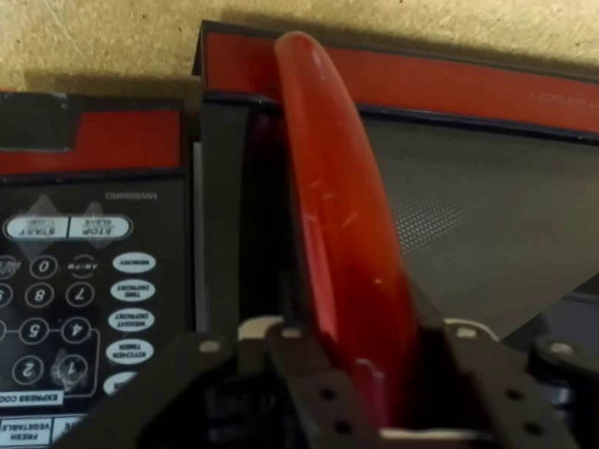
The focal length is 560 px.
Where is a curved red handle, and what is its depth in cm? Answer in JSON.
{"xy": [351, 247], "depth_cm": 14.5}
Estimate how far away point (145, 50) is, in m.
0.291
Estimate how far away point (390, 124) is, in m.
0.264
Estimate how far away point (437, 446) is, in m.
0.095
